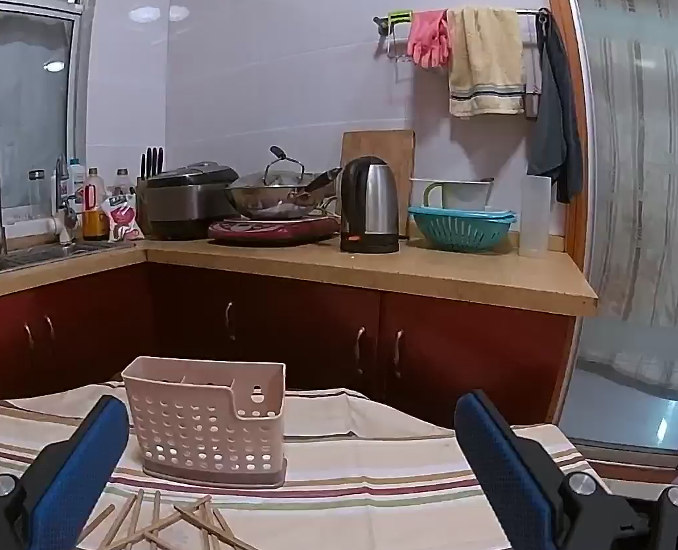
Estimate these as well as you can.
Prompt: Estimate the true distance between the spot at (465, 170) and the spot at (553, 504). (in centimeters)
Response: 125.3

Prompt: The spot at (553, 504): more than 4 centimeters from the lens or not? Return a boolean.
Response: true

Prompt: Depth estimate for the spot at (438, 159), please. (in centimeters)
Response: 124.0

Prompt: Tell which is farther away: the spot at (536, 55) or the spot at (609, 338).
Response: spot at (609, 338)

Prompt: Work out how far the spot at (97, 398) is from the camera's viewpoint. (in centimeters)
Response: 61.4

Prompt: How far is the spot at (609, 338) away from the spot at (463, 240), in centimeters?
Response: 83.9

